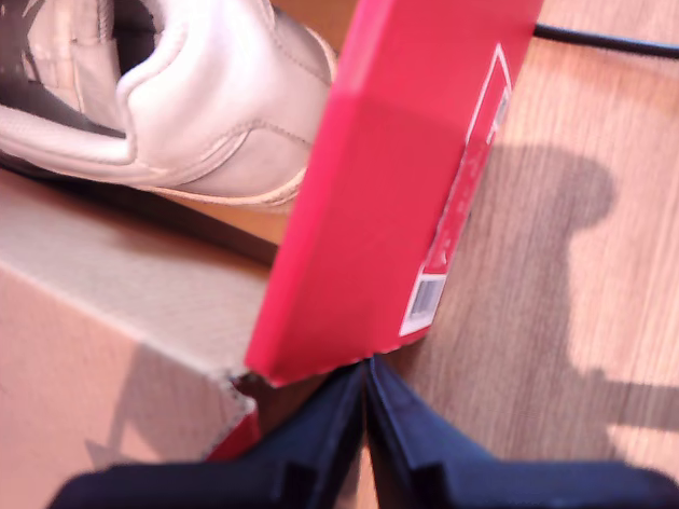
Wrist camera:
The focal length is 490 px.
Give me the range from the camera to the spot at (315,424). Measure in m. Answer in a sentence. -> The distance from the camera to the spot at (315,424) is 0.09m.
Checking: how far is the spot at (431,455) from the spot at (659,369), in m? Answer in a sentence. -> From the spot at (431,455) to the spot at (659,369) it is 0.12m.
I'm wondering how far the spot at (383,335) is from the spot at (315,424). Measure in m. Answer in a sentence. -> The actual distance between the spot at (315,424) and the spot at (383,335) is close to 0.05m.
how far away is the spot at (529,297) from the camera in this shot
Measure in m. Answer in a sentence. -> The depth of the spot at (529,297) is 0.17m.
